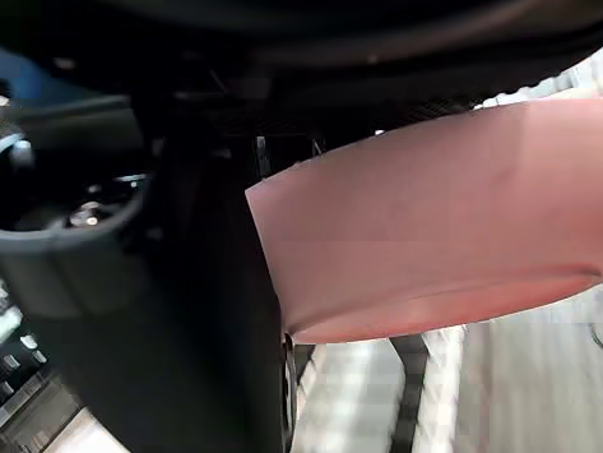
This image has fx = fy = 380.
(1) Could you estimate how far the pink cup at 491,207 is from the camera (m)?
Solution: Roughly 0.077m.
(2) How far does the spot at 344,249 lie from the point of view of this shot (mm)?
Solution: The depth is 82mm.
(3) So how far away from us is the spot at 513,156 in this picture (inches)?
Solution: Depth: 3.0in.
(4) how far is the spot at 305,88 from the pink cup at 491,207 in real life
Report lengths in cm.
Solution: I get 4.5cm.
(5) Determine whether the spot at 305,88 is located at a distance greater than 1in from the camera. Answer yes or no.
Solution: yes
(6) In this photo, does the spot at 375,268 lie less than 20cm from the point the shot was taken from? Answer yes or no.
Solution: yes
